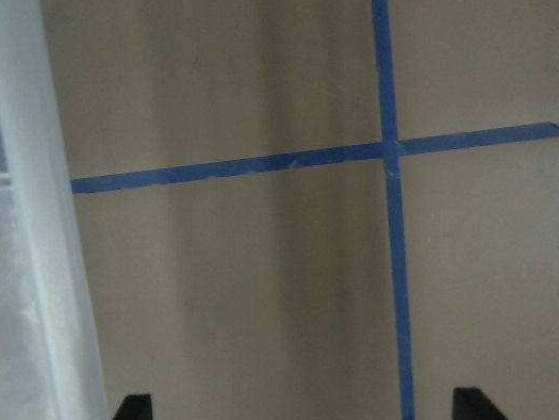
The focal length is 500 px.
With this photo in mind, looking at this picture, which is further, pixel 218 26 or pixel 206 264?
pixel 206 264

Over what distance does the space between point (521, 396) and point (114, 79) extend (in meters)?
0.35

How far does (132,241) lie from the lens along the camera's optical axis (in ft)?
1.05

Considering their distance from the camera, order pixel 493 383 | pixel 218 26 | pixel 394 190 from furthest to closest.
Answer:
pixel 493 383 → pixel 394 190 → pixel 218 26

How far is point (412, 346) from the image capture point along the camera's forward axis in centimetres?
34.4

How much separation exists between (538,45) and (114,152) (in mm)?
270

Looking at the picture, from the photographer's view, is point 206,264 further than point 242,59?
Yes

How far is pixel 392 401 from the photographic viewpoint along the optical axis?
1.151 feet

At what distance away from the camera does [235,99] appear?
1.005 ft

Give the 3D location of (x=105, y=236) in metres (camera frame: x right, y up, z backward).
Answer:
(-0.112, -0.017, -0.317)

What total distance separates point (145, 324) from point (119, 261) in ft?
0.15

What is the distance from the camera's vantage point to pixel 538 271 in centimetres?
33.8

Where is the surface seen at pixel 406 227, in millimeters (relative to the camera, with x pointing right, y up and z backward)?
(83, -12, -328)

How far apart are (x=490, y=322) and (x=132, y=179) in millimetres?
259

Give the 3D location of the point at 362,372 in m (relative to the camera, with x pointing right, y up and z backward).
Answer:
(0.058, -0.113, -0.345)

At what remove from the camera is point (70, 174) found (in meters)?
0.31

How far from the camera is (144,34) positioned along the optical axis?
0.971 feet

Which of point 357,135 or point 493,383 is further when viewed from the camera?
point 493,383

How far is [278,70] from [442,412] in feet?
0.86

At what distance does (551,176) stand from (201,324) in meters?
0.25

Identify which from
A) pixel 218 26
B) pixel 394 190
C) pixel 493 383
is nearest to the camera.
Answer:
pixel 218 26

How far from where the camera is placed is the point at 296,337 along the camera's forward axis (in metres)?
0.34

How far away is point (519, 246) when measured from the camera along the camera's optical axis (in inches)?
13.17
